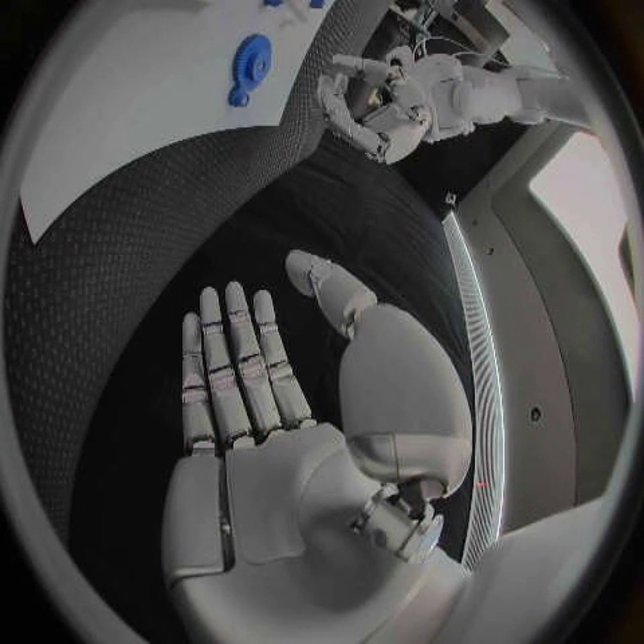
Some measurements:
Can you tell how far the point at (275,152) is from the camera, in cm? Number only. 33.7
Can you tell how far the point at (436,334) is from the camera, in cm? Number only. 108.2
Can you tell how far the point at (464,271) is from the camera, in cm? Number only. 148.5
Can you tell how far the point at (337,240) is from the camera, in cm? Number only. 99.8
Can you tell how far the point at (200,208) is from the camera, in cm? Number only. 22.0
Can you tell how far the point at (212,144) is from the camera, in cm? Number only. 16.8
